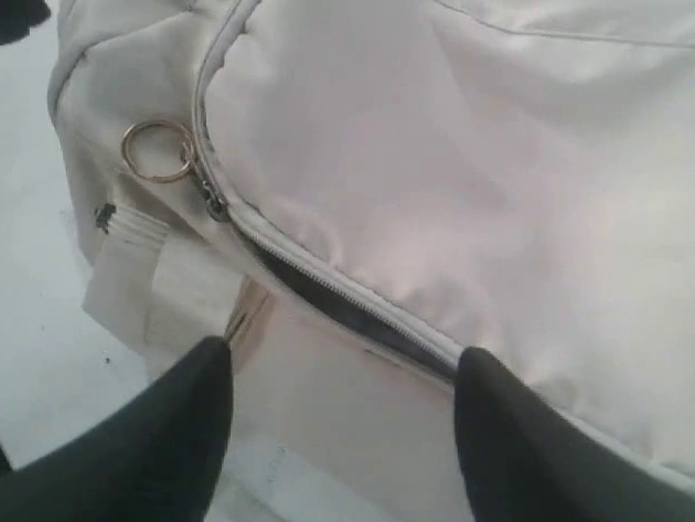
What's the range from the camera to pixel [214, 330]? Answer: 24.8 cm
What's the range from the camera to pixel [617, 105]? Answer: 33.0 cm
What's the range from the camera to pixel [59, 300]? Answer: 37.4 cm
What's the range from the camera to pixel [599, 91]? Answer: 33.3 cm
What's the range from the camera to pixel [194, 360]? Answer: 10.3 cm
